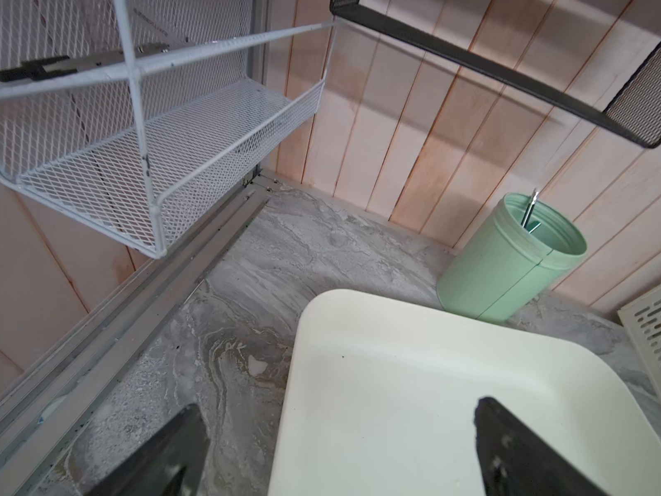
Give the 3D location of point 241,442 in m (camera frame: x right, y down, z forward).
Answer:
(-0.077, 0.159, 0.242)

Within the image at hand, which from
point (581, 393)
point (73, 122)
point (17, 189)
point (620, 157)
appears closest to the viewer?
point (17, 189)

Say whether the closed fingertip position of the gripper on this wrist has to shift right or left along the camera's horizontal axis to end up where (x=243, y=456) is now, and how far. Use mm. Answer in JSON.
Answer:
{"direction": "left", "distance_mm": 77}

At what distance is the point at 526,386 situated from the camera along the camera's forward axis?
0.330m

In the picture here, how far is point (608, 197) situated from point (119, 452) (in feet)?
2.132

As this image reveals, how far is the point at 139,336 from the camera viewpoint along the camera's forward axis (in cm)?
28.3

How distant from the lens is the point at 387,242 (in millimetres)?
466

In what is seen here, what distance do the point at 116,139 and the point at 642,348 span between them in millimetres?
744

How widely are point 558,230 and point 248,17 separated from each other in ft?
1.562

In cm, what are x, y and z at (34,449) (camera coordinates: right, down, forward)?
(-22.4, 14.3, 21.5)

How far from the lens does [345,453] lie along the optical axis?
0.826 feet

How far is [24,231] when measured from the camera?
0.241 metres

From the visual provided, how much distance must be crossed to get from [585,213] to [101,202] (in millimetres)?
606

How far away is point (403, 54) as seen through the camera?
38.8 cm

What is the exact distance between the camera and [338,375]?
0.976 ft

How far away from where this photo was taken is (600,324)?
1.473ft

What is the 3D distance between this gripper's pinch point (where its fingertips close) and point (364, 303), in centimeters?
19.6

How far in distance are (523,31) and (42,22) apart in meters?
0.454

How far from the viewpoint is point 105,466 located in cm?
21.5

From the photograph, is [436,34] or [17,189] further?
[436,34]

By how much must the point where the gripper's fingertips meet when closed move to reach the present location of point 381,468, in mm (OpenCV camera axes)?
(43, 137, 155)

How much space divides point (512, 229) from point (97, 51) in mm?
401

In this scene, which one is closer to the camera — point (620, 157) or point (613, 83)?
point (613, 83)

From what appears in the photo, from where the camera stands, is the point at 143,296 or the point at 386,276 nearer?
the point at 143,296

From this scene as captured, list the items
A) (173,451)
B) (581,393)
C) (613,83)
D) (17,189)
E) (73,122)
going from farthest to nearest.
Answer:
(613,83) > (581,393) > (73,122) > (17,189) > (173,451)

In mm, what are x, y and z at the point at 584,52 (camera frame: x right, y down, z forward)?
(304, -219, 325)

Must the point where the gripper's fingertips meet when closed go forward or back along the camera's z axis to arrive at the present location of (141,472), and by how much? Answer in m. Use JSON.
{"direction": "back", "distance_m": 0.028}
